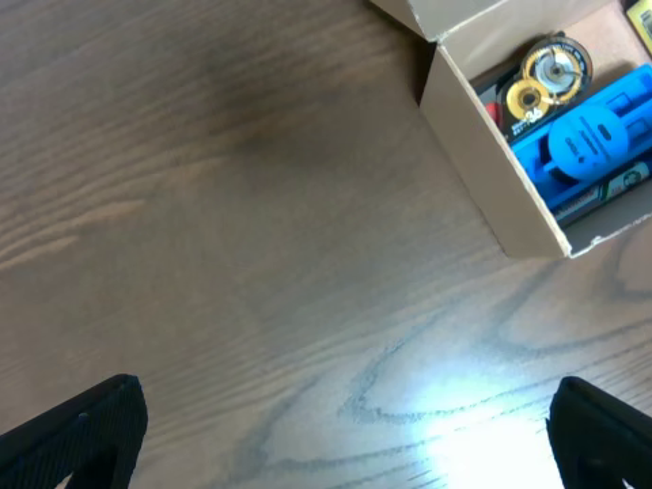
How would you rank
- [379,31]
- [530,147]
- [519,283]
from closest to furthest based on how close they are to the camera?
[530,147] < [519,283] < [379,31]

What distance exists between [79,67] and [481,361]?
0.392 m

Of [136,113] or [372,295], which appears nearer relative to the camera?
[372,295]

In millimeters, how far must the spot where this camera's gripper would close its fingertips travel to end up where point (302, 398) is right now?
250

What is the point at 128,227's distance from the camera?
0.352 m

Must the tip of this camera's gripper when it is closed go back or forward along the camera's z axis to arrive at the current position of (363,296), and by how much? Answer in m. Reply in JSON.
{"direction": "forward", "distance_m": 0.235}

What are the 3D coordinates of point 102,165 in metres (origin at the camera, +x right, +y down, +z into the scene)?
(-0.178, -0.063, 0.357)

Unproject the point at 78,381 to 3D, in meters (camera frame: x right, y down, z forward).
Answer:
(-0.193, 0.106, 0.349)

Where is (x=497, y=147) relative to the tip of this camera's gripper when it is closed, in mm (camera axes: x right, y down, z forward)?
(87, -85, 132)

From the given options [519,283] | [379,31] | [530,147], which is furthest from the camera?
[379,31]

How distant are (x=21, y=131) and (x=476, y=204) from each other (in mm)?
367

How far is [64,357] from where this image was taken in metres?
0.351

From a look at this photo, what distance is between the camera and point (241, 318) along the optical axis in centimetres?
33.9

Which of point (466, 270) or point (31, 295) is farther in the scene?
point (31, 295)

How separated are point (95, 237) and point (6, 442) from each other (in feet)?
1.048

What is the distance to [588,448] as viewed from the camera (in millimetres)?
79

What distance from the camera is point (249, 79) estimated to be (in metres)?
0.348

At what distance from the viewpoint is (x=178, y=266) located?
34.6cm

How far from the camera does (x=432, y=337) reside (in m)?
0.324

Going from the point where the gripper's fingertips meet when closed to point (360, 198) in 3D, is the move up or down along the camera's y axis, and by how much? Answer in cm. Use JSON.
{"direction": "up", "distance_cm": 6.8}

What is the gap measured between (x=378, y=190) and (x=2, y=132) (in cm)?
31.0

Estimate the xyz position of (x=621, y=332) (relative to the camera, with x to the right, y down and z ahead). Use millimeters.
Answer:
(215, 64, 311)

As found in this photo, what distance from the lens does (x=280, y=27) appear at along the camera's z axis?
1.142 feet

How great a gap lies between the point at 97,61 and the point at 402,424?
1.223 ft

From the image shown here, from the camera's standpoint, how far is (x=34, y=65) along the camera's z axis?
0.367 m

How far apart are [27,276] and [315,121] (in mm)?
260

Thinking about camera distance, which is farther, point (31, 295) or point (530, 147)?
point (31, 295)
